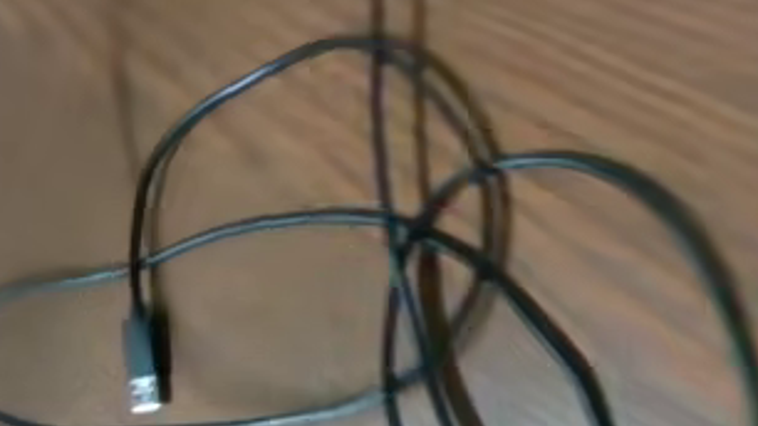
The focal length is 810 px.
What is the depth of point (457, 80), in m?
0.291
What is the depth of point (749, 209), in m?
0.241
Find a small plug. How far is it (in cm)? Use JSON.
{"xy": [139, 340], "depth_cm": 33.8}
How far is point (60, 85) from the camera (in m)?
0.392
